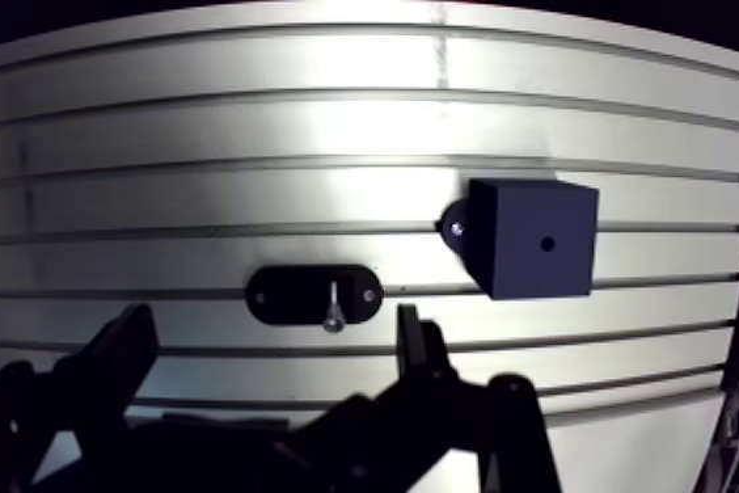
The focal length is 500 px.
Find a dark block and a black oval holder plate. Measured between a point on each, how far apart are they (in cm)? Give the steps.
Dark block: at (531, 216), depth ≈ 31.0 cm
Black oval holder plate: at (287, 287), depth ≈ 36.9 cm
Offset in the image plane ≈ 17.1 cm
Depth offset = 36.9 - 31.0 = 5.9 cm
Straight-line distance = √(offset in the image plane² + depth offset²) = √(17.1² + 5.9²) = 18.1 cm
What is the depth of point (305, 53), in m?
0.344
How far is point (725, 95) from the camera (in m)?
0.362
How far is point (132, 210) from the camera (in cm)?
36.4
